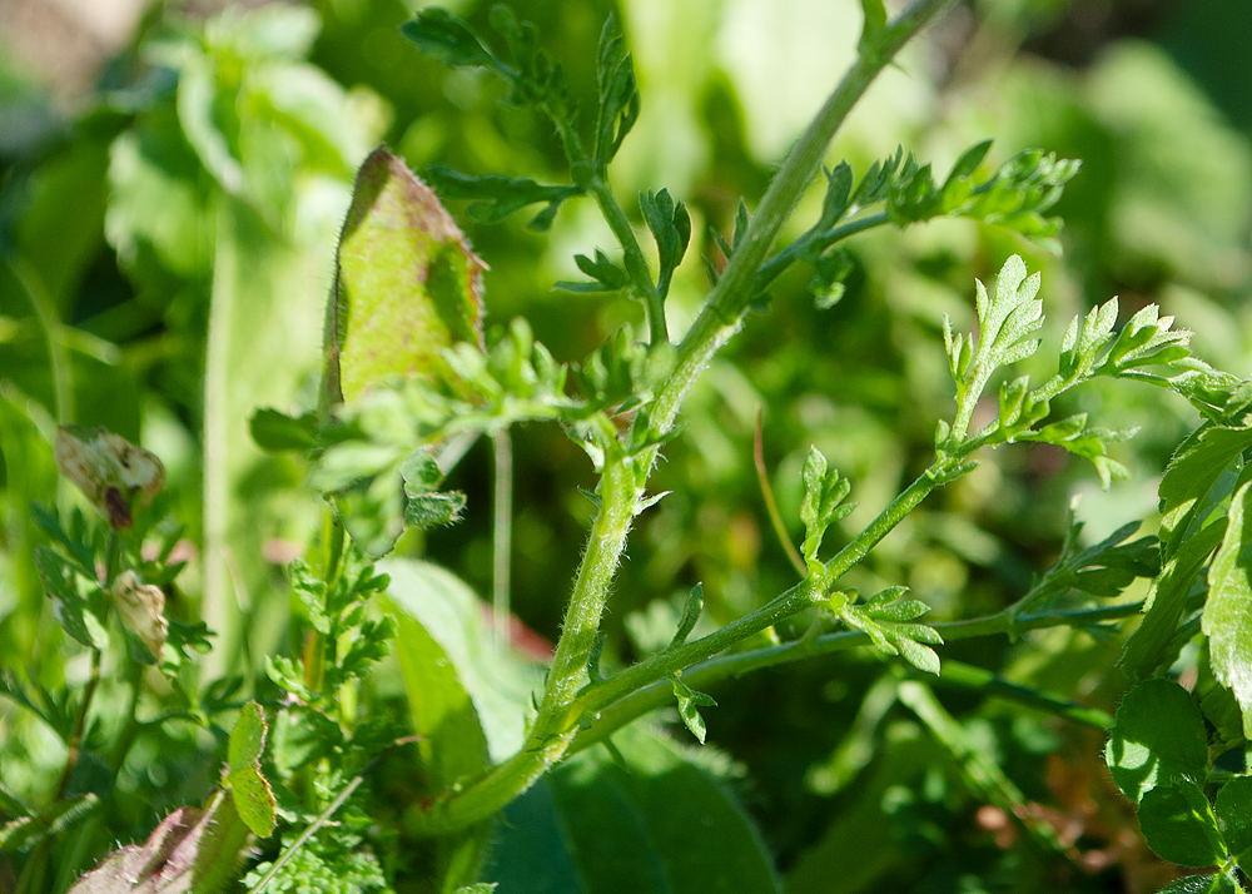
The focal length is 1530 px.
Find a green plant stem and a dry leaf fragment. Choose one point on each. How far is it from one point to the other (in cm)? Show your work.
Green plant stem: at (818, 647), depth ~ 15.1 cm
Dry leaf fragment: at (109, 471), depth ~ 15.7 cm
Gap across the image ~ 7.4 cm
Depth gap = 15.7 - 15.1 = 0.6 cm
Total distance = sqrt(gap across the image**2 + depth gap**2) = sqrt(7.4**2 + 0.6**2) = 7.4 cm
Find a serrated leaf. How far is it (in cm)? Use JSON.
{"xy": [397, 283], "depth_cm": 15.7}
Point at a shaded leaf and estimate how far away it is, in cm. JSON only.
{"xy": [1156, 739], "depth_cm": 15.3}
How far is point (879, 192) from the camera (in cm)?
14.7
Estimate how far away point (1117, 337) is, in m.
0.146
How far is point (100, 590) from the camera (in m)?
0.159
